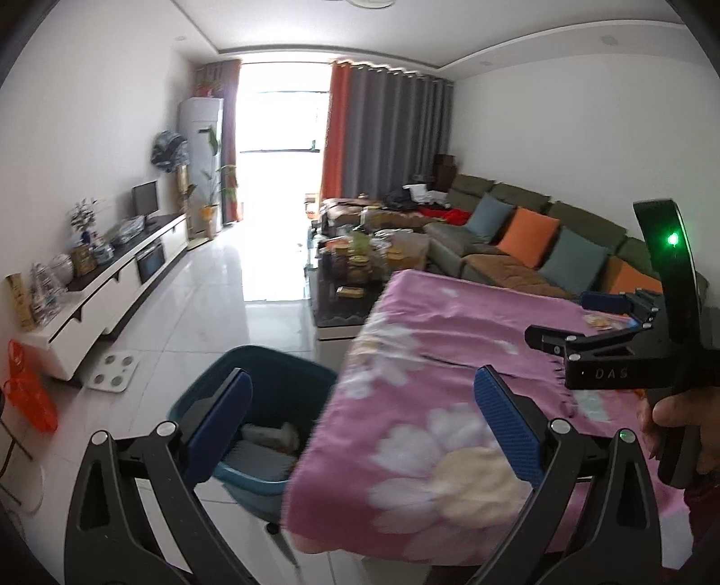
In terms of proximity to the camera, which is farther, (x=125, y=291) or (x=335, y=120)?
(x=335, y=120)

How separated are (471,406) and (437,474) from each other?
0.094 metres

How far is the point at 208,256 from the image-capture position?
2476mm

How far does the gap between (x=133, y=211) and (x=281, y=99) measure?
98.97 inches

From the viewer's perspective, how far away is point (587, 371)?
0.386 ft

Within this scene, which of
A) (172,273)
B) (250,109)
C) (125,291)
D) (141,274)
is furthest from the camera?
(250,109)

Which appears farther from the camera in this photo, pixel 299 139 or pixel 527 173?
pixel 299 139

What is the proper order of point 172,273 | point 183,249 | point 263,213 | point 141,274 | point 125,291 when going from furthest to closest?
1. point 263,213
2. point 183,249
3. point 172,273
4. point 141,274
5. point 125,291

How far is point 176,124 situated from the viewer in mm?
2291

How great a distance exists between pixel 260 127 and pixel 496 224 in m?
3.286

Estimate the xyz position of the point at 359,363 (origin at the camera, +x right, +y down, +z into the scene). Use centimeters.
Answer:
(-0.3, 8.0, 30.4)

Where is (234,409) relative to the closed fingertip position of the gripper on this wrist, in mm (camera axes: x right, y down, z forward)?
(-47, 8, -43)

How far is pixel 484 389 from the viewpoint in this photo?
99 millimetres

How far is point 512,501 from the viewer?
0.157 m

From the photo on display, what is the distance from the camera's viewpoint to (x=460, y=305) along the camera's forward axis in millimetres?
451

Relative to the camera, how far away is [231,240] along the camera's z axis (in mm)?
2935

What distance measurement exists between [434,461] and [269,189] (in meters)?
4.112

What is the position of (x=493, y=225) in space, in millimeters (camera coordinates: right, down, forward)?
(1106, -562, 2108)

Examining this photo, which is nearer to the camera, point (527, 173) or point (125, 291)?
point (125, 291)

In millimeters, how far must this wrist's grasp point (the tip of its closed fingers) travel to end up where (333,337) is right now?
808

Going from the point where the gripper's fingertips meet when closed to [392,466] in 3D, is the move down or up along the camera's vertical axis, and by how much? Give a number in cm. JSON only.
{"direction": "down", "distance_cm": 10.8}

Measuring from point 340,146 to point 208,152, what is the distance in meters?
1.700

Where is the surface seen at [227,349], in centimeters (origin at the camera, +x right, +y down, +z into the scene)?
(-72.0, 30.6, 133.7)

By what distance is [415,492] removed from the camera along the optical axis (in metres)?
0.173

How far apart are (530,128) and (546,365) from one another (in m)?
2.802

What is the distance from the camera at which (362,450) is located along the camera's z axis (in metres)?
0.206

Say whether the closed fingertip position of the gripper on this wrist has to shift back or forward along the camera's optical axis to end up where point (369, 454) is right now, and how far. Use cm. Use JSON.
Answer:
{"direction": "forward", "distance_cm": 7.3}
